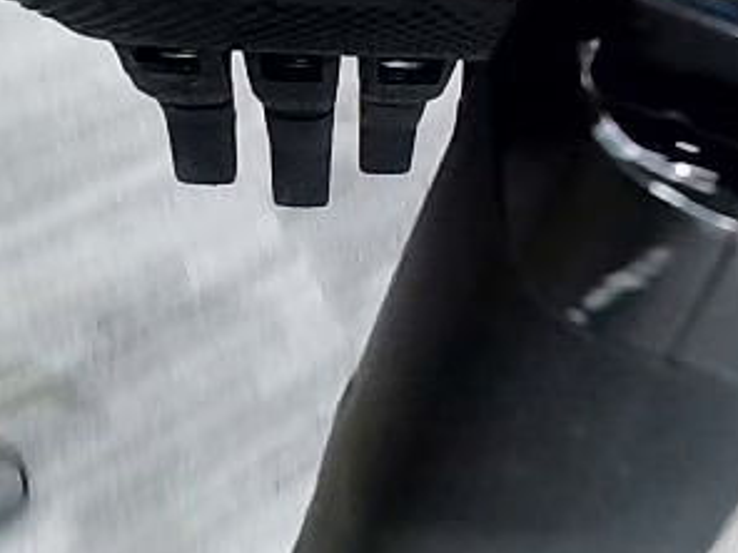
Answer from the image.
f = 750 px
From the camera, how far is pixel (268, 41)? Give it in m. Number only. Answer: 0.089
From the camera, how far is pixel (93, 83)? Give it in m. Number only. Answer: 0.612
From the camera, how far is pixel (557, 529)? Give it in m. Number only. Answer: 0.088
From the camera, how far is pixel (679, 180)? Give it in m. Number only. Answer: 0.072
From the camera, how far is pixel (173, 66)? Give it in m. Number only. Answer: 0.114
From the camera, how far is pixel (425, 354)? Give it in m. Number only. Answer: 0.092
